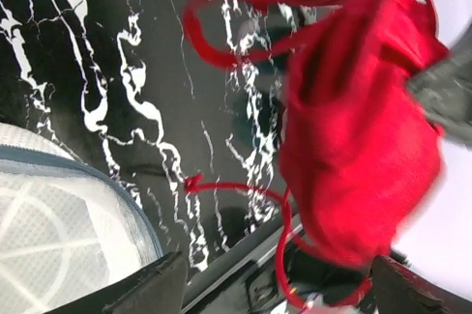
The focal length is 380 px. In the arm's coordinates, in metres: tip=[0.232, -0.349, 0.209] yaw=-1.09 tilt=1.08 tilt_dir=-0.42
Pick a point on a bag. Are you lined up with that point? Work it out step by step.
Bag: pixel (359, 152)
Where the gripper would land if lowered vertically: (51, 195)
Gap right in the image ≈ 0.030 m
Gap up in the image ≈ 0.042 m
Image right, in the arm's axes = (cos(yaw), sin(yaw)) = (cos(-1.09), sin(-1.09)) = (0.462, -0.887)
Image up, in the arm's axes = (-sin(yaw), cos(yaw)) = (0.887, 0.462)
Move = gap right · image right + gap up · image up = 0.030 · (0.462, -0.887) + 0.042 · (0.887, 0.462) = (0.051, -0.007) m
Goal = tip + move = (0.232, -0.349) + (0.051, -0.007) = (0.283, -0.356) m
Length of the move = √(0.051² + (-0.007)²) = 0.051 m
Lined up (within 0.02 m)? 0.051 ≥ 0.02, so no
